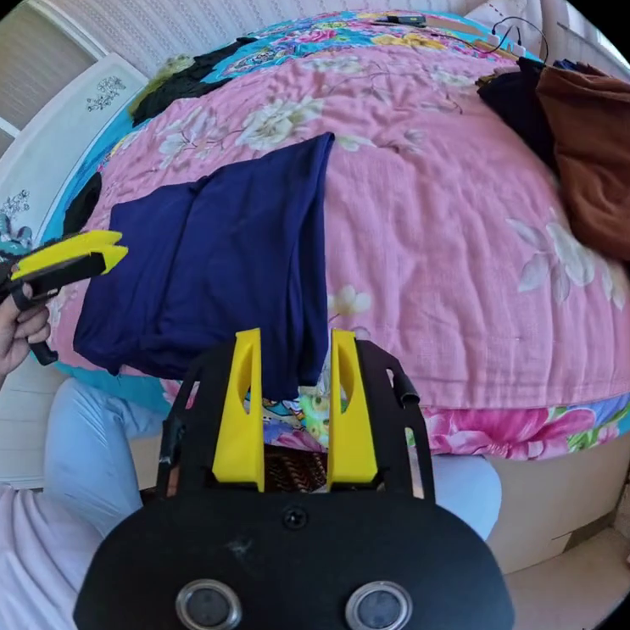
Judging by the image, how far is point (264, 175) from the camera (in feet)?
0.949

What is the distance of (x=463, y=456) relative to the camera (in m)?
0.201

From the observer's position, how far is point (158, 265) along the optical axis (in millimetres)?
304

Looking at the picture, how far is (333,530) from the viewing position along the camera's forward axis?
0.039m

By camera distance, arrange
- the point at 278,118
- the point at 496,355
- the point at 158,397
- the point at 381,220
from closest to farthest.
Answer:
1. the point at 496,355
2. the point at 381,220
3. the point at 158,397
4. the point at 278,118

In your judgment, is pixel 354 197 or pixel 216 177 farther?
pixel 216 177

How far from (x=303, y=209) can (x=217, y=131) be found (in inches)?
15.27

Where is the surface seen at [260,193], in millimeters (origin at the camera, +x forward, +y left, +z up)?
(279, 67, 157)

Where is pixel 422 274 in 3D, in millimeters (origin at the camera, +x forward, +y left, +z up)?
(212, -102, 39)

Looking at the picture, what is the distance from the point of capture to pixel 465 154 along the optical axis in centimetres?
23.2

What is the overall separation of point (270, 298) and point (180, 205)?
25.9cm

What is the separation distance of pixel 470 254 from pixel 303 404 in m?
0.219

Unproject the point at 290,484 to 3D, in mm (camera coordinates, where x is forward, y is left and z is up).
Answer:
(432, 48, -366)

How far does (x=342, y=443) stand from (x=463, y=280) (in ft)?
0.653

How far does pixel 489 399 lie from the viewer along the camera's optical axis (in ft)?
0.577

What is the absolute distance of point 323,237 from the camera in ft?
0.761

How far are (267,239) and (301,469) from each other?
468 mm

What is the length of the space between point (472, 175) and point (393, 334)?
21.8cm

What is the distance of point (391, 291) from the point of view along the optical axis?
8.42 inches

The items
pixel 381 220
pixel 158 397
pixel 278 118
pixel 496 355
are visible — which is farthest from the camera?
pixel 278 118

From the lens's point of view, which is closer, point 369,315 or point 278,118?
point 369,315

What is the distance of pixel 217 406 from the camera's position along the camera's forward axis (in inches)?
2.85

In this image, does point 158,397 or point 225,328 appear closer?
point 225,328
